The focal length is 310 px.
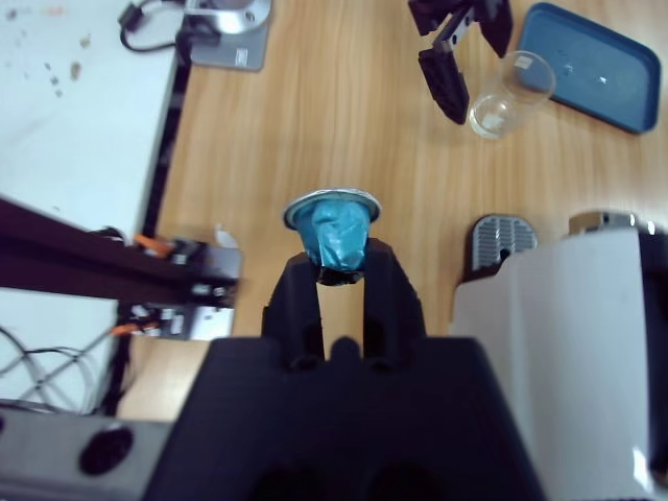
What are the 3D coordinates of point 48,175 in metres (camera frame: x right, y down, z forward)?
(-0.374, -0.114, 0.385)

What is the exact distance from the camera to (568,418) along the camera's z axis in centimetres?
20.1

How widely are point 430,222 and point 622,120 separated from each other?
13.81 inches

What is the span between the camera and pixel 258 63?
42.8 cm

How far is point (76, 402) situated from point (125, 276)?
0.238 meters

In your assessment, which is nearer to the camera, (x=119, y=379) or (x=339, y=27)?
(x=119, y=379)

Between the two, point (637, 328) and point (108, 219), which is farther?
point (108, 219)

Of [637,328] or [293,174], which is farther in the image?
[293,174]

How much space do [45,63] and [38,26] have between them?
2.93 inches

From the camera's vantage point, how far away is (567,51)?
1.548 ft

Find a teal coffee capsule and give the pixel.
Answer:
[332,237]

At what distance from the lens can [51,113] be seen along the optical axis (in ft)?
1.311

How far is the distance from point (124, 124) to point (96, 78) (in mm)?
85

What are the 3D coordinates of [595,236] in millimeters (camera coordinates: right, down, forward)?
(168, -19, 205)

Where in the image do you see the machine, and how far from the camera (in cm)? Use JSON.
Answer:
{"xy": [564, 313], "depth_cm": 21.5}

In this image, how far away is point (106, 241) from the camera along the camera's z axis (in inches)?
7.88

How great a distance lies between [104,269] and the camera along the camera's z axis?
0.670 feet

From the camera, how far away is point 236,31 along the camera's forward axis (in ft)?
1.402

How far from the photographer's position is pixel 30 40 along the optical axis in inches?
16.40
